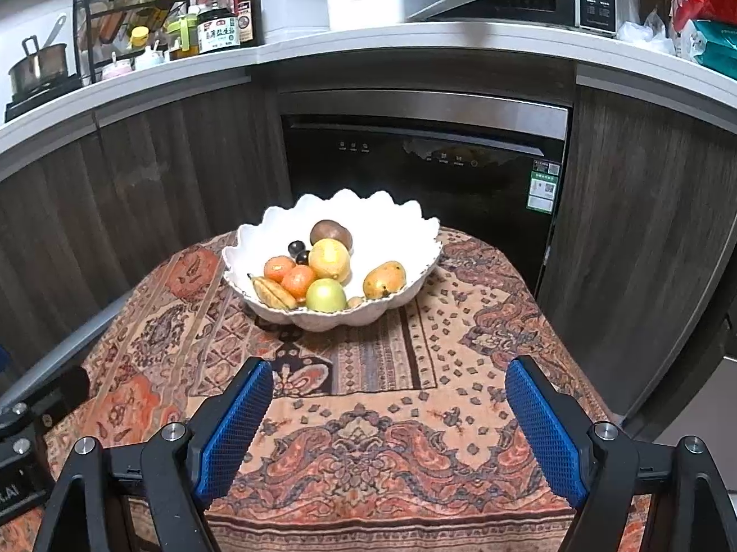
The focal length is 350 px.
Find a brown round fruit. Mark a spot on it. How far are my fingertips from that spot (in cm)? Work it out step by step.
Where the fingertips would meet: at (390, 359), depth ≈ 12.9 cm
Brown round fruit: at (325, 229), depth ≈ 48.7 cm
Ahead = object depth - fingertip depth = 48.7 - 12.9 = 35.8 cm
Right of the fingertips ≈ -8.9 cm
Down from the fingertips ≈ -8.7 cm
Straight-line distance = √(ahead² + right² + down²) = √(35.8² + (-8.9)² + (-8.7)²) = 37.9 cm
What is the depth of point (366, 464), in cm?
25.7
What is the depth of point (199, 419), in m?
0.075
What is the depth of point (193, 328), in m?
0.397
